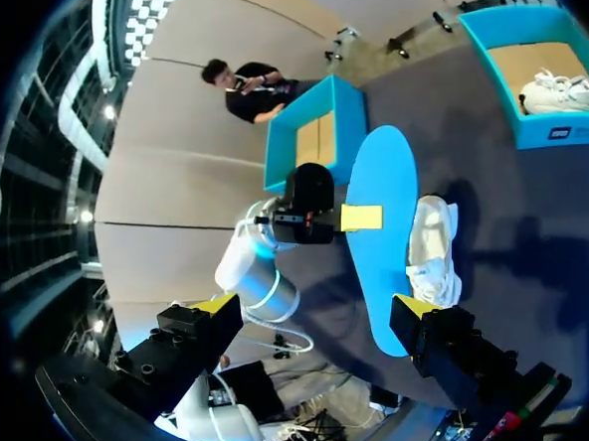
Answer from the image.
What depth would a depth sensor at the camera report for the insole at (382, 265)? 7.4 in
What depth would a depth sensor at the camera report for the spot at (302, 205)? 10.7 in
What depth would a depth sensor at the camera report for the spot at (312, 59)? 70.8 in
What depth would a depth sensor at the camera report for the spot at (491, 250)? 11.0 in
